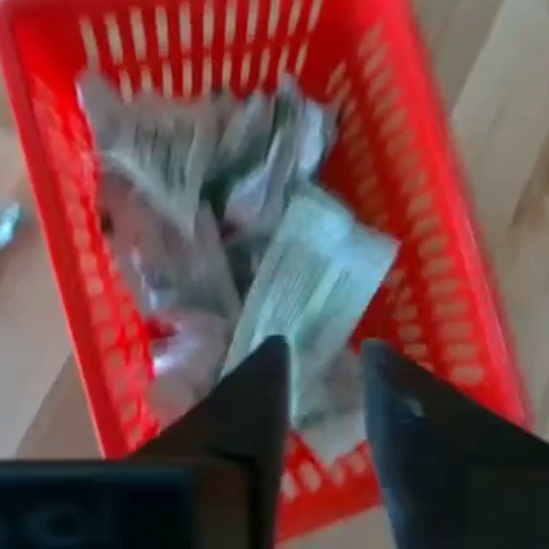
[request] In the end effector's frame, what displacement reaches the pale packet at 311,290 in centimeters? Reply in plain English.
[reply] You'd move 0.2 cm to the left, 0.1 cm up and 4.3 cm forward.
